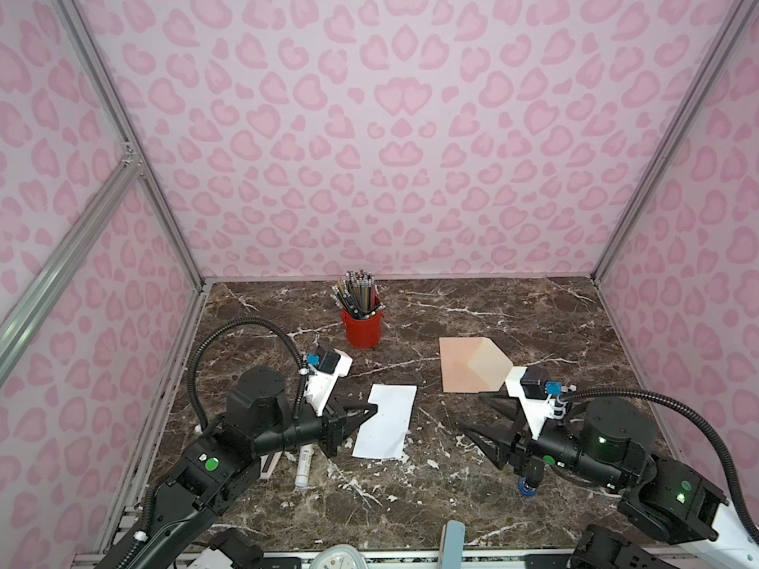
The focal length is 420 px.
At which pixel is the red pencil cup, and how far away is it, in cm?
(362, 337), 107.9 cm
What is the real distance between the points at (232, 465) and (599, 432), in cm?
42.0
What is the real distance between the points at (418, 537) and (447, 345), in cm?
45.9
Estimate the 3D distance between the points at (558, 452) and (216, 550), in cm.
52.3
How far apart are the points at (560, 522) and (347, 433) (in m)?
0.495
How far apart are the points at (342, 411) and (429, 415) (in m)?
0.424
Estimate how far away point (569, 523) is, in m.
0.810
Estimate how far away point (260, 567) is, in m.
0.675
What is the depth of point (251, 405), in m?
0.493
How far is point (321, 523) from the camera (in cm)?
81.4
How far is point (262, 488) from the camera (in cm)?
85.9
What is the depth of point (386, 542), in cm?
79.1
